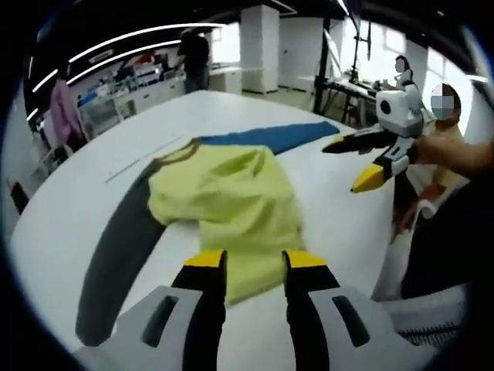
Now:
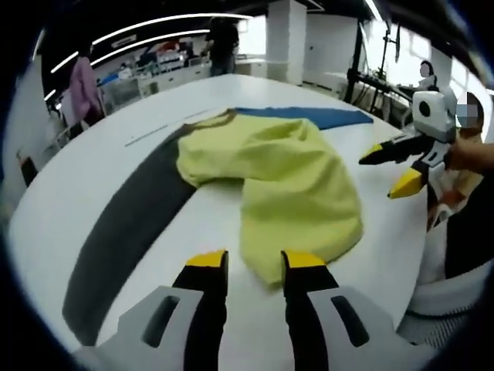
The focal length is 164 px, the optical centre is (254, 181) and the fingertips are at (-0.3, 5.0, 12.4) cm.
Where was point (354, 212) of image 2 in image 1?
[292, 244]
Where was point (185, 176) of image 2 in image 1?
[156, 216]
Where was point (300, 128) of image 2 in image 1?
[255, 158]
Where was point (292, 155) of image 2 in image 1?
[240, 196]
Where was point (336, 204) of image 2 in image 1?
[276, 239]
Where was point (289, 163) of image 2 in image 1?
[238, 202]
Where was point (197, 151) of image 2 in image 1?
[165, 191]
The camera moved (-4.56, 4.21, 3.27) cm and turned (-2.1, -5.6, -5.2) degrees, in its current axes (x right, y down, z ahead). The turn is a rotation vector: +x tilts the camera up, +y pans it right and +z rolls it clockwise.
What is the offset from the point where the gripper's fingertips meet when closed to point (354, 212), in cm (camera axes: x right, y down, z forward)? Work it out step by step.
Match in image 1: (292, 244)
Lens distortion: too large to triangulate
Depth by eye: about 15.0 cm
Right of the camera: about 10.8 cm
Down from the camera: about 3.4 cm
Offset = (right, down, depth) - fingertips = (10.8, 3.4, 15.0) - (-0.3, 5.0, 12.4) = (11.1, -1.6, 2.6) cm
Between the fingers? no
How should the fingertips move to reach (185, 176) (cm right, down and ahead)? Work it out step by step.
Match in image 1: (156, 216)
Lens distortion: too large to triangulate
Depth by eye: about 21.5 cm
Right of the camera: about -9.6 cm
Down from the camera: about -0.7 cm
Offset = (right, down, depth) - fingertips = (-9.6, -0.7, 21.5) - (-0.3, 5.0, 12.4) = (-9.3, -5.7, 9.1) cm
Between the fingers? no
